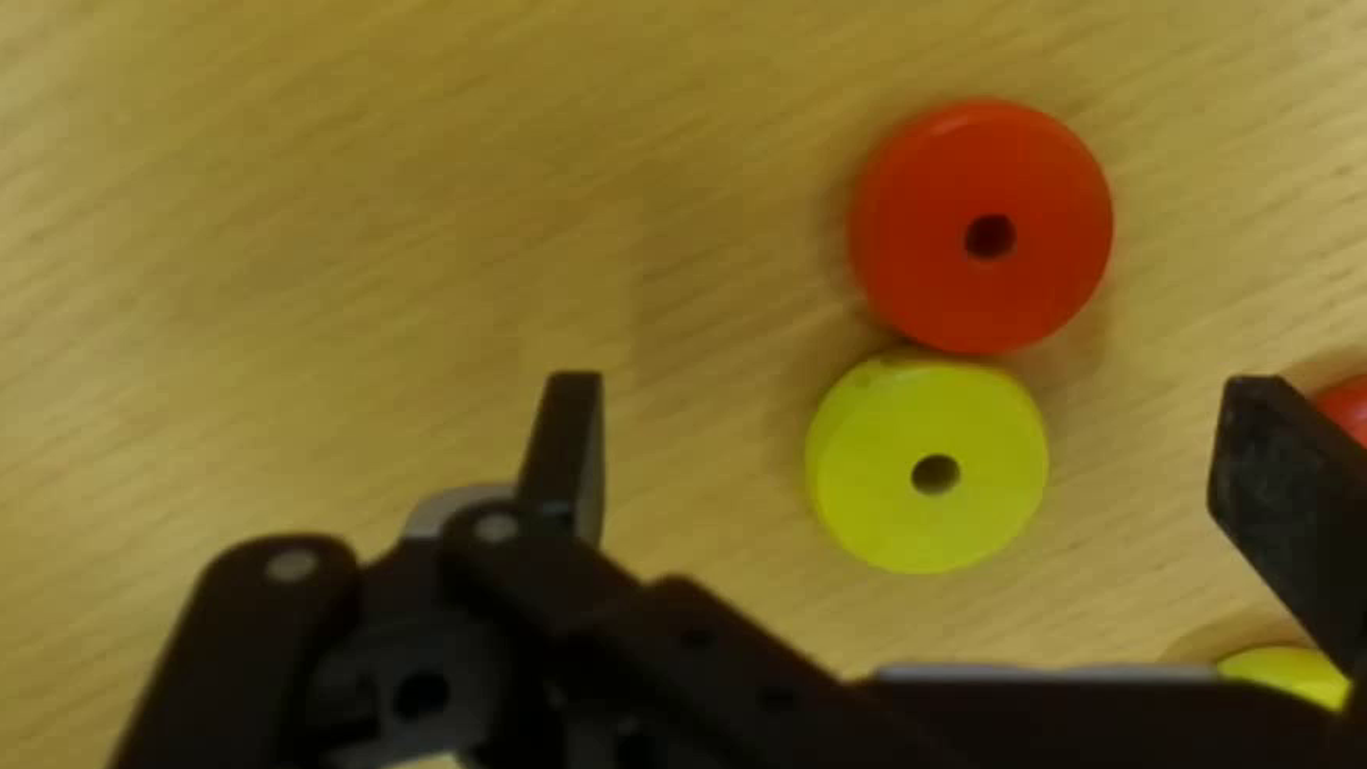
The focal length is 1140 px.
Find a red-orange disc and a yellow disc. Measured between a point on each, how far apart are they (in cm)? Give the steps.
Red-orange disc: pixel (983, 297), depth ≈ 16.2 cm
Yellow disc: pixel (926, 532), depth ≈ 17.6 cm
Gap in the image plane ≈ 3.7 cm
Depth gap = 17.6 − 16.2 = 1.4 cm
Distance = √(gap in the image plane² + depth gap²) = √(3.7² + 1.4²) = 4.0 cm
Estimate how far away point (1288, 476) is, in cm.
14.0
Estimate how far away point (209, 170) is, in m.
0.160
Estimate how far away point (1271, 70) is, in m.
0.163
